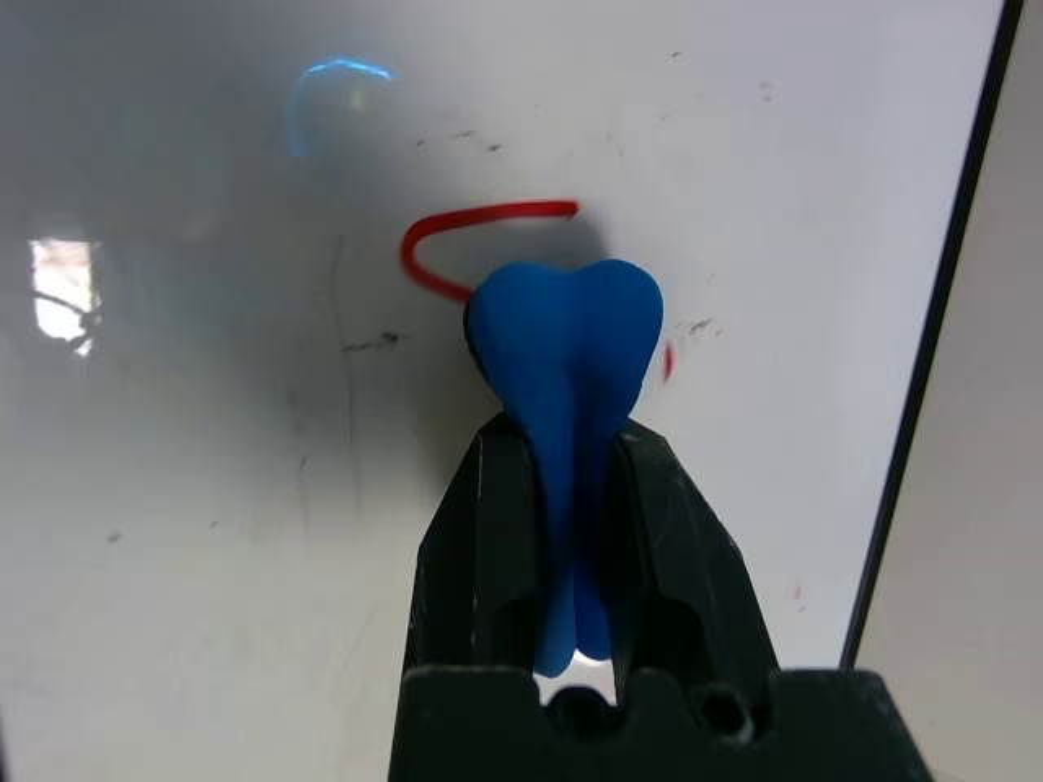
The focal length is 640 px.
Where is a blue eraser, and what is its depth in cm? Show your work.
Location: (564, 349)
Edge pixels: (562, 269), (575, 647)
Size in the image = sqrt((575 - 562)^2 + (647 - 269)^2) = 378 px
True size ≈ 6.7 cm
Distance = focal length * true size / size in the image = 640 * 6.7 / 378 = 11.3 cm
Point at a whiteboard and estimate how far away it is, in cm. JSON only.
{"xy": [196, 489], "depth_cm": 12.9}
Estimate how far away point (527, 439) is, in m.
0.11
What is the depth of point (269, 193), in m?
0.12
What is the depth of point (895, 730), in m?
0.06
